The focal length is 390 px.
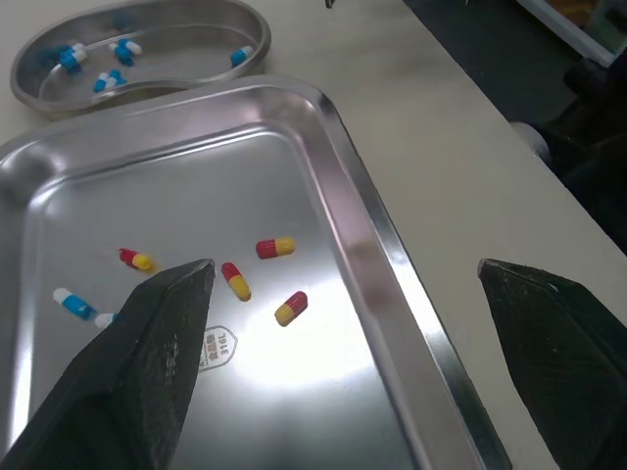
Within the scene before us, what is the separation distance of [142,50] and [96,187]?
5.22 inches

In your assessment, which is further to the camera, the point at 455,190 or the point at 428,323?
the point at 455,190

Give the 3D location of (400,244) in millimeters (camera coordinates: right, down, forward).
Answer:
(40, 4, 180)

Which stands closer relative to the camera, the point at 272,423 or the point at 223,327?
the point at 272,423

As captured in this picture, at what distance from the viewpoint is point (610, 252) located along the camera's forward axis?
20.5cm

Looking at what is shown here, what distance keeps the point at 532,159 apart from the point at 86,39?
33.8cm

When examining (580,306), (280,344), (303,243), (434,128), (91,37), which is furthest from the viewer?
(91,37)

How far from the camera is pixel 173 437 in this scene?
0.072m

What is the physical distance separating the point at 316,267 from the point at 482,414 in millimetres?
99

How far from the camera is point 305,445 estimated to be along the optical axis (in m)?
0.160

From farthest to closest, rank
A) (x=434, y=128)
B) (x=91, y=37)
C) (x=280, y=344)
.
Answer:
1. (x=91, y=37)
2. (x=434, y=128)
3. (x=280, y=344)

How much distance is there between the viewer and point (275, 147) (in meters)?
0.243

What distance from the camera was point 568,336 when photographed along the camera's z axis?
6.7 centimetres

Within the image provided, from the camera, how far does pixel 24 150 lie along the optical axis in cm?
21.8

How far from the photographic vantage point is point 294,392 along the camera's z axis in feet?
0.560

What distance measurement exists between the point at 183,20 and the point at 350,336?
0.927 feet

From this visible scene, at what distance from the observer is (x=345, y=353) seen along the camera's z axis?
178 mm

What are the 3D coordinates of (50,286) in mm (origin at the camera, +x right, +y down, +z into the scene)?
(-139, 27, 200)

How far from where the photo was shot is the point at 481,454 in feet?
0.442

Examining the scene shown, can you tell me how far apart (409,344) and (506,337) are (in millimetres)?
79

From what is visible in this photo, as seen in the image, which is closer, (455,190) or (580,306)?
(580,306)

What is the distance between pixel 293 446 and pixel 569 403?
0.122m

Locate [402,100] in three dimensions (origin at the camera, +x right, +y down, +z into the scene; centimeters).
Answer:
(6.0, -9.3, 26.5)
